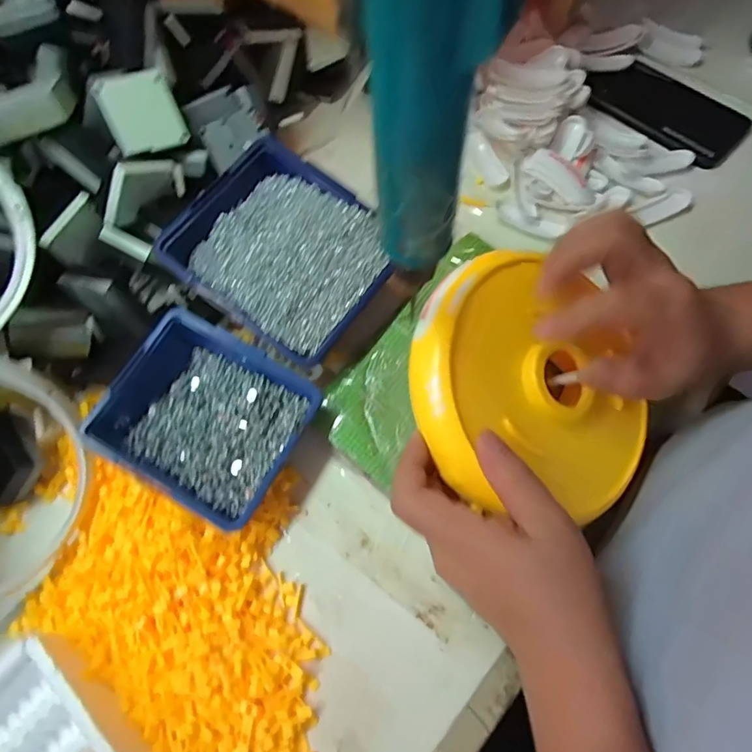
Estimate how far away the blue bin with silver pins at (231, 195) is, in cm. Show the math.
Edges: (204, 190), (362, 309)
True size ≈ 16.8 cm
Size in pixels = √((362 − 204)² + (309 − 190)²) = 198 px
Focal length ≈ 480 px
Depth = focal length × true size / size in pixels = 480 × 16.8 / 198 = 40.7 cm
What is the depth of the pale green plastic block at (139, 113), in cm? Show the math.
Edges: (119, 73), (156, 152)
True size ≈ 7.3 cm
Size in pixels = √((156 − 119)² + (152 − 73)²) = 87 px
Depth = focal length × true size / size in pixels = 480 × 7.3 / 87 = 40.3 cm
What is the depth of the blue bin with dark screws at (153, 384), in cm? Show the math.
Edges: (124, 368), (284, 467)
True size ≈ 14.3 cm
Size in pixels = √((284 − 124)² + (467 − 368)²) = 188 px
Depth = focal length × true size / size in pixels = 480 × 14.3 / 188 = 36.5 cm
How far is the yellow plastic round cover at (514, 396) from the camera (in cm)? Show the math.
Edges: (503, 250), (503, 514)
True size ≈ 17.0 cm
Size in pixels = 514 − 250 = 264 px
Depth = focal length × true size / size in pixels = 480 × 17.0 / 264 = 30.9 cm
